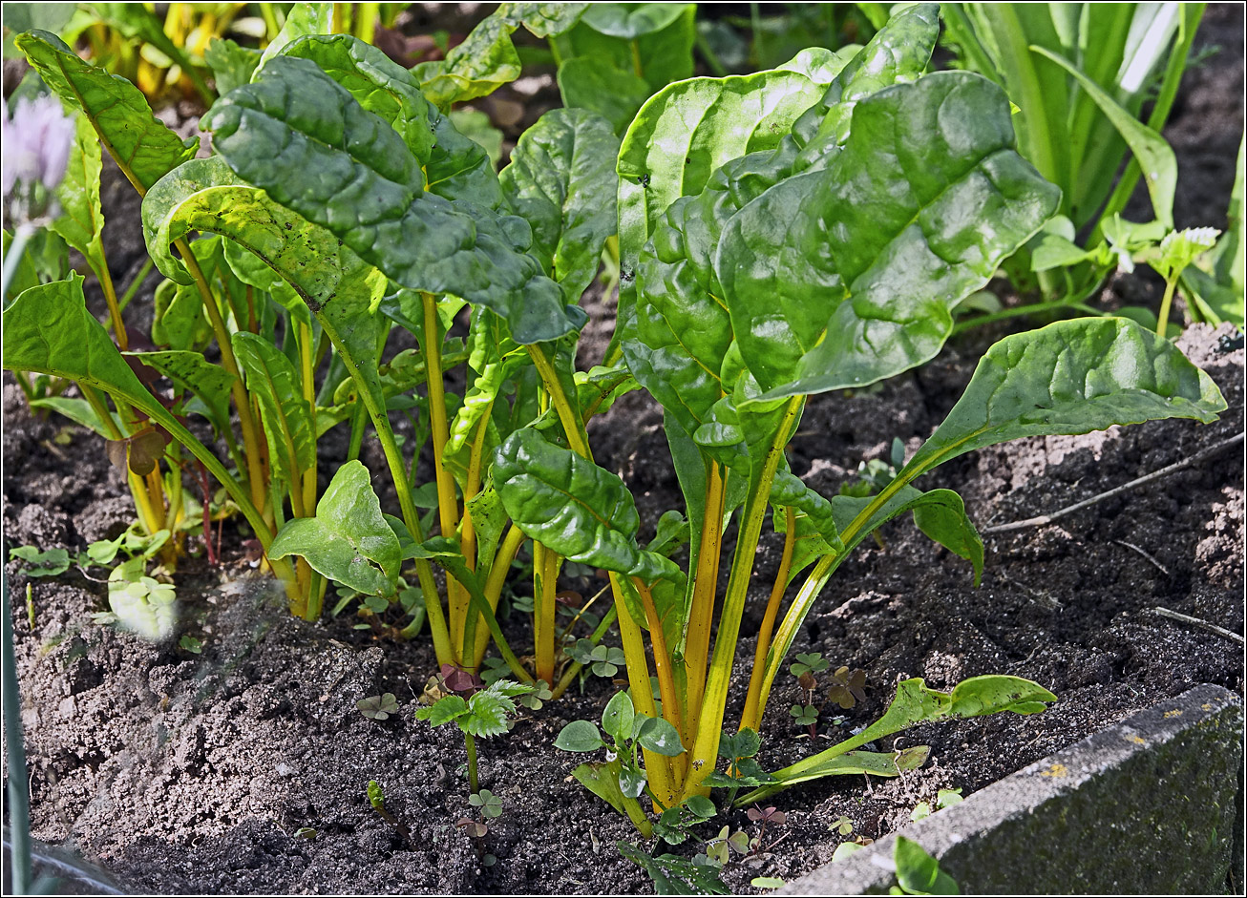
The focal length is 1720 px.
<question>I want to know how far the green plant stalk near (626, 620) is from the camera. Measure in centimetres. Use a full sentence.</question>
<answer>From the lens, the green plant stalk near (626, 620) is about 79.8 centimetres away.</answer>
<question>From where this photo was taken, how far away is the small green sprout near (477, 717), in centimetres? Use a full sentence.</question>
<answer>Along the camera's viewing axis, the small green sprout near (477, 717) is 76.2 centimetres out.</answer>
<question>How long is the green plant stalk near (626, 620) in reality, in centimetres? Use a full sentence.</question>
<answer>The overall length of the green plant stalk near (626, 620) works out to 22.0 centimetres.</answer>
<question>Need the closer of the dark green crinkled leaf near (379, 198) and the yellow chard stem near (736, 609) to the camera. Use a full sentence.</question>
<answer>Comparing how far the dark green crinkled leaf near (379, 198) and the yellow chard stem near (736, 609) are from the camera, the nearer is the dark green crinkled leaf.</answer>
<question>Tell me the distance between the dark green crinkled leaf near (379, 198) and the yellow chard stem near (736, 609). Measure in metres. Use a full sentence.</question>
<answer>The distance separating the dark green crinkled leaf near (379, 198) and the yellow chard stem near (736, 609) is roughly 0.252 metres.</answer>
